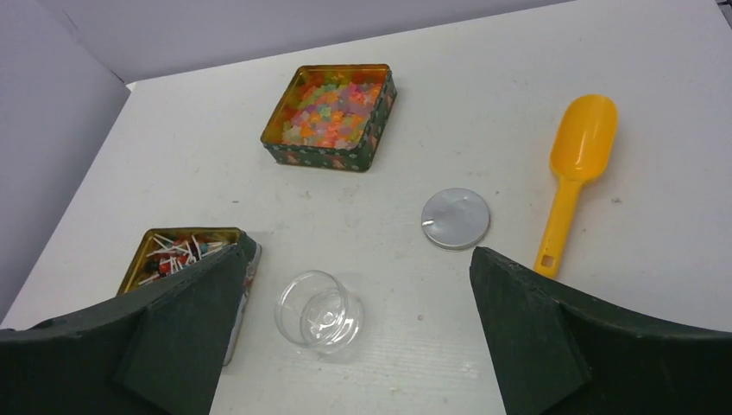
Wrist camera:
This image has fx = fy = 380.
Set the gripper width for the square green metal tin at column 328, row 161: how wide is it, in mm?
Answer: 188 mm
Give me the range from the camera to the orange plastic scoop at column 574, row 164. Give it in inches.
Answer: 16.4 in
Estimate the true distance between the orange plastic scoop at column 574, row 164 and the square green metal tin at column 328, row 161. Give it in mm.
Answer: 320 mm
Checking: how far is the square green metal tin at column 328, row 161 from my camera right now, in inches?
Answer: 21.9 in
